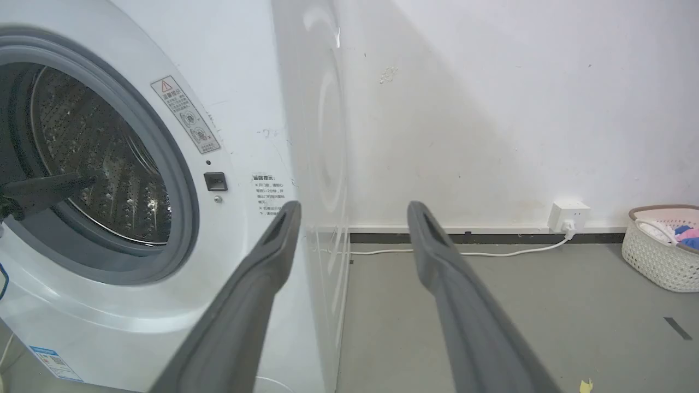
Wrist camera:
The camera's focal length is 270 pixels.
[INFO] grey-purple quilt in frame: N
[INFO] farther item, pixel (125,85) vs pixel (113,315): pixel (113,315)
[INFO] depth at pixel (315,91): 34 cm
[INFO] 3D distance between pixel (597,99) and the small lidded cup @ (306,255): no small lidded cup visible
[INFO] socket (x, y): (568,215)
